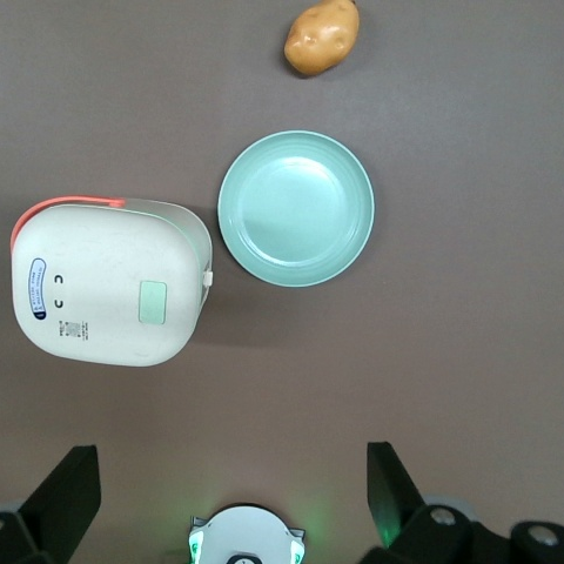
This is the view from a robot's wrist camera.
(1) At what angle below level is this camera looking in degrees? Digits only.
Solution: 75
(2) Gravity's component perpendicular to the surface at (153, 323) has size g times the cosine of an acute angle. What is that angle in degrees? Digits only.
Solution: 8
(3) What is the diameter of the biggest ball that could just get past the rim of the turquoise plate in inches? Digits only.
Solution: 7.3
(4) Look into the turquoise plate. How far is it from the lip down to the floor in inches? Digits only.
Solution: 0.6
